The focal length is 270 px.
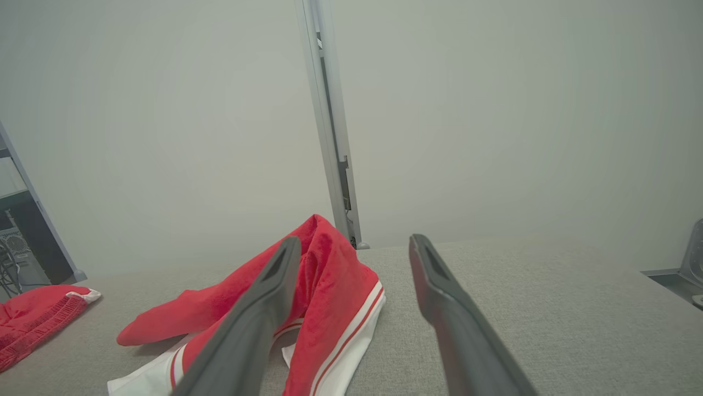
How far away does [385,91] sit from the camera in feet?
2.131

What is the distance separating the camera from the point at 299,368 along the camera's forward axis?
0.673 feet

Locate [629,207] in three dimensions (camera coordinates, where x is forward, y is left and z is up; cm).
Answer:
(66.9, -71.7, -2.4)

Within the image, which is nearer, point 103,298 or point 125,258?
point 103,298

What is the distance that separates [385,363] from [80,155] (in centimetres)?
100.0

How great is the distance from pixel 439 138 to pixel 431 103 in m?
0.087

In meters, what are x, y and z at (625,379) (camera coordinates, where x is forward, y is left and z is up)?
(0.201, -0.219, -0.145)

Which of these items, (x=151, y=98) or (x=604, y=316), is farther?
(x=151, y=98)

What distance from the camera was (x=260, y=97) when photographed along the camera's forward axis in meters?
0.673

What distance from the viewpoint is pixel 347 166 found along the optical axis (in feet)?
2.383

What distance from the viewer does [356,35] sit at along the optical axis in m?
0.617

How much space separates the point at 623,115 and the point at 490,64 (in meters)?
0.336

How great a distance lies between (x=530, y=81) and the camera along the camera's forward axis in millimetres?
605

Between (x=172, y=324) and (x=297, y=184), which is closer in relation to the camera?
(x=172, y=324)

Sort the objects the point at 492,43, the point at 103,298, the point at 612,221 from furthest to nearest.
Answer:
the point at 612,221 → the point at 492,43 → the point at 103,298

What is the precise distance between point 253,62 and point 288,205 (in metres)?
0.373

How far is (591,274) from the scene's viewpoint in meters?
0.335

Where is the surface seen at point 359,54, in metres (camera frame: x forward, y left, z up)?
(0.630, -0.022, 0.333)

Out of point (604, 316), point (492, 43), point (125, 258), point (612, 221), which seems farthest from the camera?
point (125, 258)

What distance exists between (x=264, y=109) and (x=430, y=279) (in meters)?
0.693

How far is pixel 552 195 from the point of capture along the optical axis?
2.246 feet

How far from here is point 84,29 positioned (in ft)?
2.113

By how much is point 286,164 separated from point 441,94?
42.3cm
